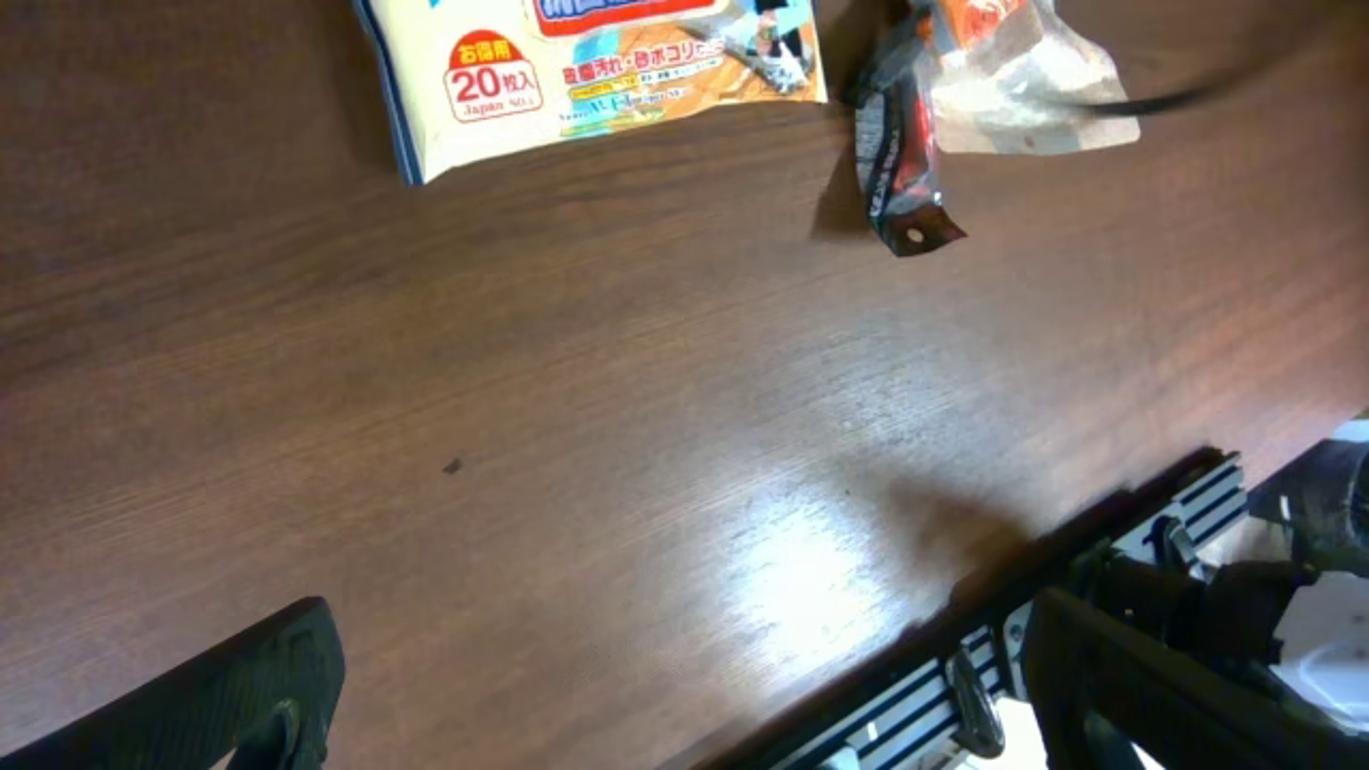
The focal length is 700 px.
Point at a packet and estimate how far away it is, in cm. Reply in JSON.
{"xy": [516, 75], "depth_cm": 29.5}
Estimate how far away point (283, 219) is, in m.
0.287
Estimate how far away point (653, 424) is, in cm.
36.7
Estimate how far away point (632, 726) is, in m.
0.377
